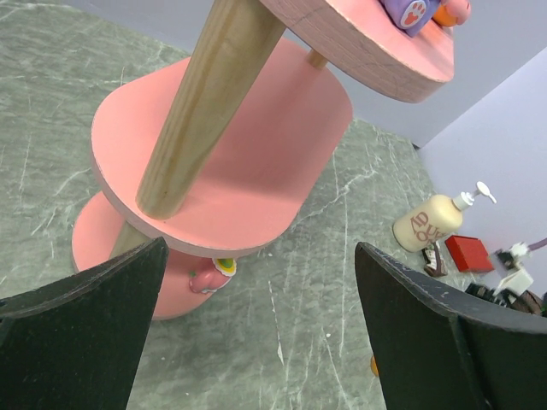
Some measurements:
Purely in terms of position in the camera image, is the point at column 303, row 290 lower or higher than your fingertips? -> Lower
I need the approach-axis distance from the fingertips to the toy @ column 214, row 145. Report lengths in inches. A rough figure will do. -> 2 in
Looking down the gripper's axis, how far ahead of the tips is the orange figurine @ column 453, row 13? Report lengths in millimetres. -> 158 mm
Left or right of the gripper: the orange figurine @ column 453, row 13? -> Right
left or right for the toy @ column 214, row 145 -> Left
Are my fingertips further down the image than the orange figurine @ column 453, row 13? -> Yes
